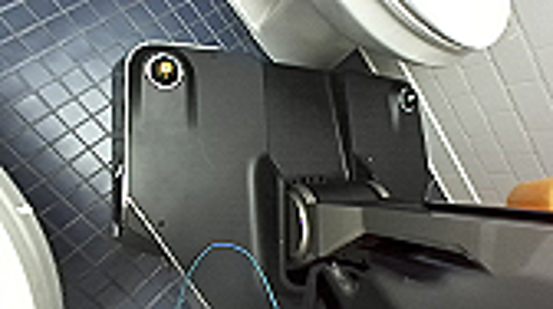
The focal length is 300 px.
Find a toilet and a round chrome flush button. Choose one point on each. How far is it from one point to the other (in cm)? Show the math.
Toilet: at (422, 31), depth ≈ 47.2 cm
Round chrome flush button: at (162, 70), depth ≈ 43.0 cm
Offset across the image ≈ 40.9 cm
Depth offset = 47.2 − 43.0 = 4.2 cm
Distance = √(offset across the image² + depth offset²) = √(40.9² + 4.2²) = 41.1 cm
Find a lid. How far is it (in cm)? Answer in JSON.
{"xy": [469, 21], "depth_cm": 49.6}
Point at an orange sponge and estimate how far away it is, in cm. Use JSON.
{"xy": [531, 195], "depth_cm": 35.6}
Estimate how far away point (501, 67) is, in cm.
74.7
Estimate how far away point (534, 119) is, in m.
0.775
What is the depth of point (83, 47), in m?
0.652
